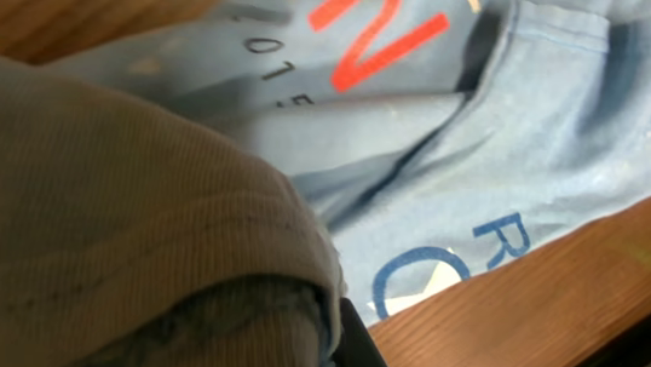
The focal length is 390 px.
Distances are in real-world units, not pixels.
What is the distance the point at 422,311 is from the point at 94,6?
0.225 m

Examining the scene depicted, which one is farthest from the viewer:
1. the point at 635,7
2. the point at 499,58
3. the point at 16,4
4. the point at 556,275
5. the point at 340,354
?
the point at 556,275

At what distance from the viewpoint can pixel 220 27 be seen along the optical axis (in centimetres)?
14.0

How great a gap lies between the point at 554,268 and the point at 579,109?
0.118 m

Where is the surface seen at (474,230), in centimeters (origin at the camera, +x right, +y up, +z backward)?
(8.3, -2.6, -22.2)

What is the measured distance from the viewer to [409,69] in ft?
0.564

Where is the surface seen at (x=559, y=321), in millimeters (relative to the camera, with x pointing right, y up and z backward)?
(171, -101, -291)

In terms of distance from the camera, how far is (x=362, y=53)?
163 mm

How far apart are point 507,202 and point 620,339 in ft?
0.680

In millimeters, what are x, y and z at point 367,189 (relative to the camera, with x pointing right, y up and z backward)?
(20, -3, -189)

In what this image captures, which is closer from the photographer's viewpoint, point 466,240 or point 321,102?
point 321,102

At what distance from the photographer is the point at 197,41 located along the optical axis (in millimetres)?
139

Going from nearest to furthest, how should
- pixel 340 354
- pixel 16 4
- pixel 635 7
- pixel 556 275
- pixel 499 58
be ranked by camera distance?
pixel 340 354 < pixel 16 4 < pixel 499 58 < pixel 635 7 < pixel 556 275

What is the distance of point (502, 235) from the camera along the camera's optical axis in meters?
0.227

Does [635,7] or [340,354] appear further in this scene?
[635,7]

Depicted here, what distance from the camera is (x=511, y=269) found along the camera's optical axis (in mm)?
252

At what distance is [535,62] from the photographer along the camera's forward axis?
17.5cm

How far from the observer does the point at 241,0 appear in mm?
142

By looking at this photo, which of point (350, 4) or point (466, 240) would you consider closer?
point (350, 4)

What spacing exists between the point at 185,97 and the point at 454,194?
0.460 ft

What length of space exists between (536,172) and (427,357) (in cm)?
13.8

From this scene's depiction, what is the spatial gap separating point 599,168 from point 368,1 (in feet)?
0.521

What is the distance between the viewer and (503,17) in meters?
0.173
